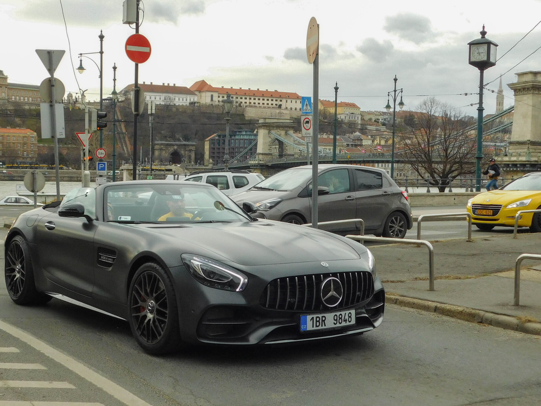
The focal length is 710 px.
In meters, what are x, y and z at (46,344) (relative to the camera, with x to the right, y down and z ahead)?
(-1.74, 1.09, 5.54)

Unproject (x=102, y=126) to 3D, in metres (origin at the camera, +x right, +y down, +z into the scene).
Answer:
(-6.59, -2.99, 27.97)

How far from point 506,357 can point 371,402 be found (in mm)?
1612

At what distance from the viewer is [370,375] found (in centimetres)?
476

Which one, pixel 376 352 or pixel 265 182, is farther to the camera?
pixel 265 182

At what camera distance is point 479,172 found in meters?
27.4

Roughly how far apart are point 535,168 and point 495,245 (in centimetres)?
5751

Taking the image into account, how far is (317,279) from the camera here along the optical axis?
4.98 m

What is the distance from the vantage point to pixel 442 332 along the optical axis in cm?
612

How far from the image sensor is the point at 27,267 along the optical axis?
7.06m

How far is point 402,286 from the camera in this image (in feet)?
26.4

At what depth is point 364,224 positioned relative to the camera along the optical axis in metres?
12.5

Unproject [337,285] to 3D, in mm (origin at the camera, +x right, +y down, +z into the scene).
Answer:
(477, 582, 5065)

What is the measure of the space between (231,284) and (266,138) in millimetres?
66811

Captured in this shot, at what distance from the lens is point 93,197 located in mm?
6438

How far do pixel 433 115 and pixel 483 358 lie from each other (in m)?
66.0

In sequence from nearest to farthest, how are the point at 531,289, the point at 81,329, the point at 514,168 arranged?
the point at 81,329 < the point at 531,289 < the point at 514,168

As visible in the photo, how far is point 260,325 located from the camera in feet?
15.7

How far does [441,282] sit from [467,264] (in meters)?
1.83

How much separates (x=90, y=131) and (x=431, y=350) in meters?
28.9

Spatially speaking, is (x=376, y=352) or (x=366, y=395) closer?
(x=366, y=395)

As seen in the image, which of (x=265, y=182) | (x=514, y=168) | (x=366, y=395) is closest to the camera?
(x=366, y=395)
